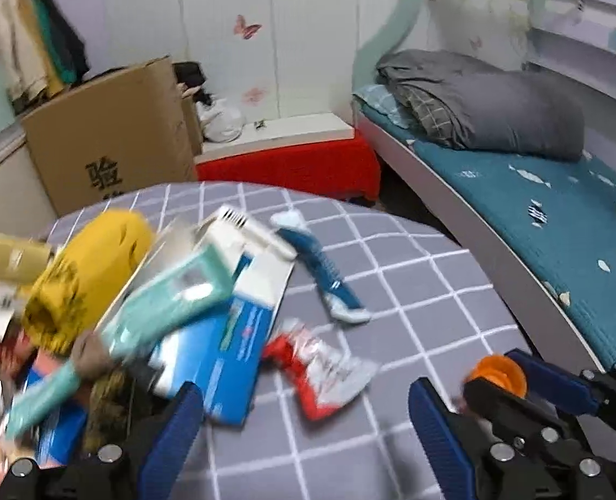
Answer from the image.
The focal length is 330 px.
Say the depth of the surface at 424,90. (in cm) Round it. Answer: 112 cm
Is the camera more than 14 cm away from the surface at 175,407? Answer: no
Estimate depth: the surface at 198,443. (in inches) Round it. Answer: 5 in
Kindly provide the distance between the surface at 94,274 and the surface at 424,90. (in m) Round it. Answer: 1.29 m
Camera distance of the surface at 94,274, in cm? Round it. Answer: 14 cm
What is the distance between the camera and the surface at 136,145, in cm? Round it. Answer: 84 cm
